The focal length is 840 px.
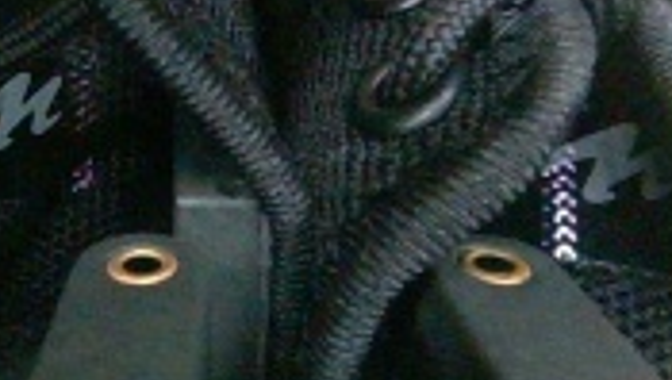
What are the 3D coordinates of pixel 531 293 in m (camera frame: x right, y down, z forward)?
(0.016, 0.009, 0.077)

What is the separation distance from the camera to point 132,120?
93 millimetres

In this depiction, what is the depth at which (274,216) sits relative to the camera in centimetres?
8.6

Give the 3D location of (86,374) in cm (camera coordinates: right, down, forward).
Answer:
(-1.8, 1.3, 6.0)

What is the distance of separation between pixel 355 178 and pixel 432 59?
0.01m

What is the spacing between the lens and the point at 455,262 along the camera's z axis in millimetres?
81

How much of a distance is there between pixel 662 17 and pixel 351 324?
47 mm

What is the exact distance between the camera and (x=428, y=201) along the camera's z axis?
0.270ft

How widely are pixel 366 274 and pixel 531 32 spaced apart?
31mm

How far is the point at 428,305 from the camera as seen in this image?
7.8 centimetres

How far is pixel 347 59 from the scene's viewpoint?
3.78 inches

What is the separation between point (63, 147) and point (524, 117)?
0.05 m

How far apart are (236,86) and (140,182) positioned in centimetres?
1.7

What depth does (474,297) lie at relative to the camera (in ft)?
0.25

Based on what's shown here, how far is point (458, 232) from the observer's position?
0.08m

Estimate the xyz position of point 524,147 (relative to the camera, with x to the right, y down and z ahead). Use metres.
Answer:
(0.017, -0.004, 0.083)

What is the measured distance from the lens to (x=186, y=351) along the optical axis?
6.4 centimetres
